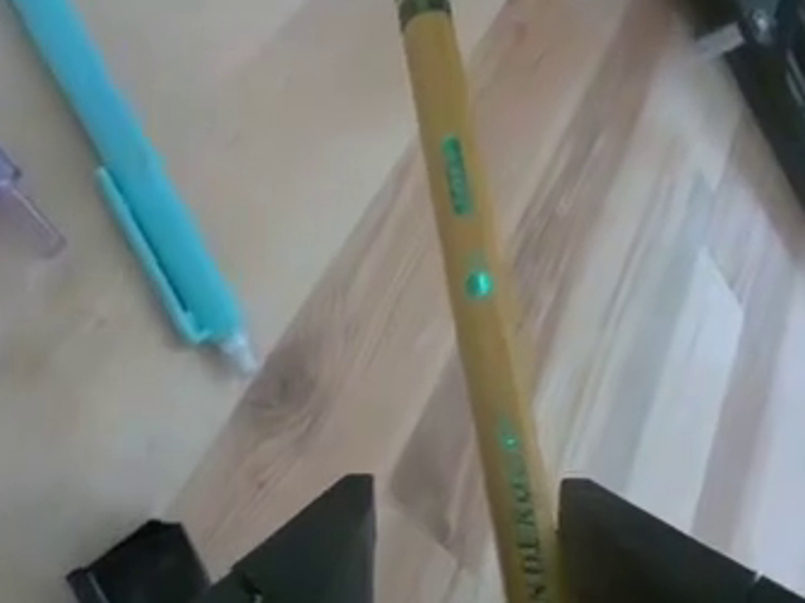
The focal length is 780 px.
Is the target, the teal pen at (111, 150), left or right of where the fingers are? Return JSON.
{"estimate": "left"}
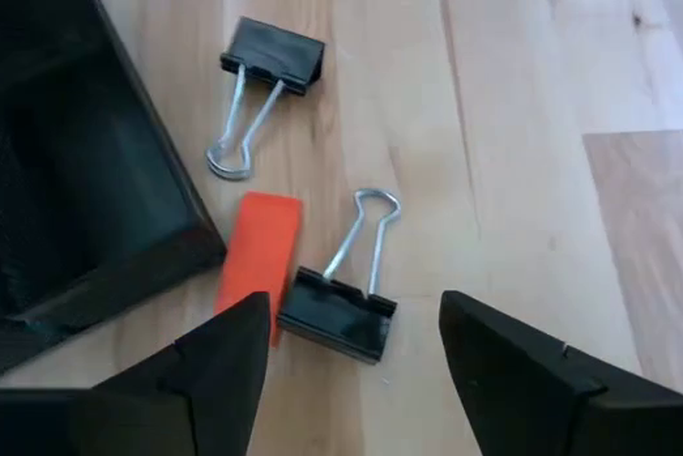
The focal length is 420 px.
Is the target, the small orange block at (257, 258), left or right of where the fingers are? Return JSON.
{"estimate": "left"}
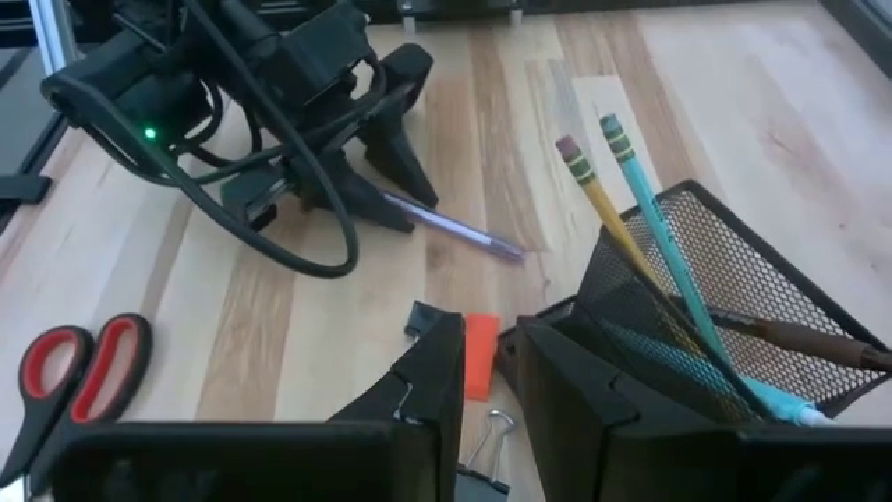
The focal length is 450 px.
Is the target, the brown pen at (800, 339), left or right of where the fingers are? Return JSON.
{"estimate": "right"}
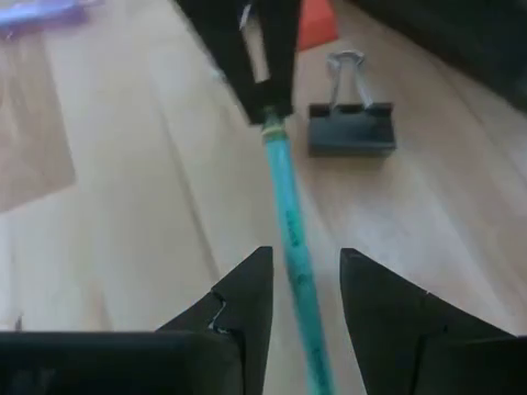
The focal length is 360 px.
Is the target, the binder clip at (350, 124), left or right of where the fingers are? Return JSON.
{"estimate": "right"}
